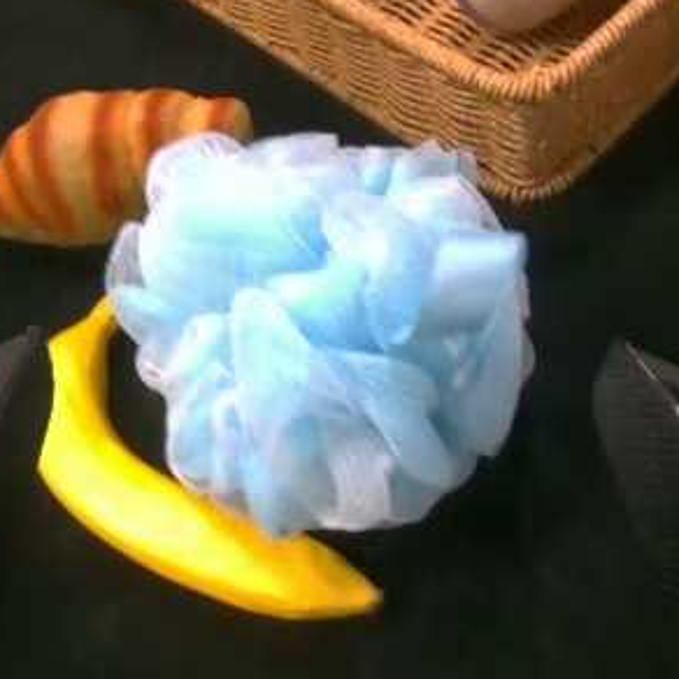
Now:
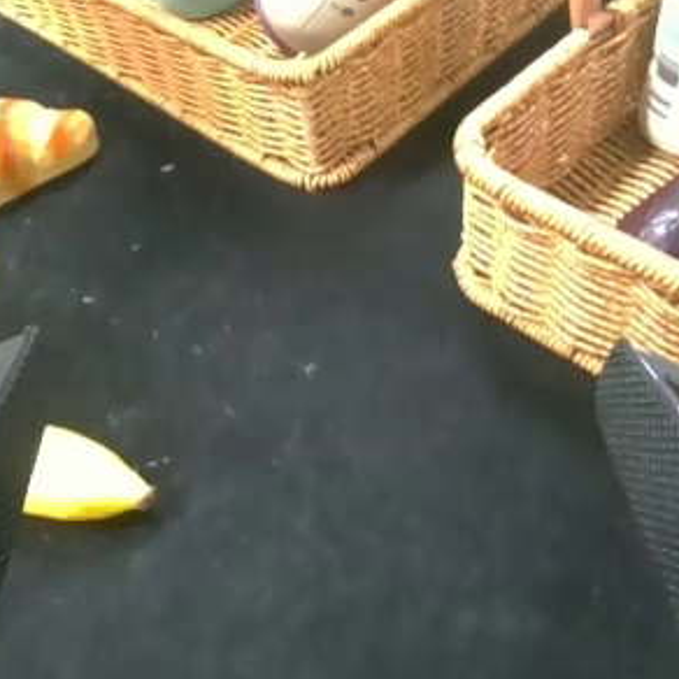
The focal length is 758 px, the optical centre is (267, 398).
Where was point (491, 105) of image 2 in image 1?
out of view
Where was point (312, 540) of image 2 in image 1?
[557, 652]
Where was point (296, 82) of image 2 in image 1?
[526, 100]
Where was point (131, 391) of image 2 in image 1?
hidden
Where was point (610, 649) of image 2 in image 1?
out of view
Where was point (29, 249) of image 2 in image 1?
hidden
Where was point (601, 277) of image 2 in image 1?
out of view
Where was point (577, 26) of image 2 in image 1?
out of view
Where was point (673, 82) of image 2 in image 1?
out of view
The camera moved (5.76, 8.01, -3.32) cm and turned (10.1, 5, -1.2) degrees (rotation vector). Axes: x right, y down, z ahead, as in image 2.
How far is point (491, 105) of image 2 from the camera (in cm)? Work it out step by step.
Same point in image 1: out of view, so can't triangulate
Depth by eye ~ 27.9 cm
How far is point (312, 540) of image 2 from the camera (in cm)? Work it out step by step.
Same point in image 1: (557, 652)
Lens distortion: small
With the camera's turn undone = (557, 652) rotated by (-10.1, -5, 1.2) degrees = (496, 807)
Shift in y = 807 - 540 = 267 px
Pixels from centre = 807 - 398 = 409 px
Depth = (focal length * move down - pixels from centre * move ahead) / shift = (758 * 8.01 - 409 * (-3.32)) / 267 = (6071.58 - (-1357.88)) / 267 = 7429.46 / 267 = 27.8 cm
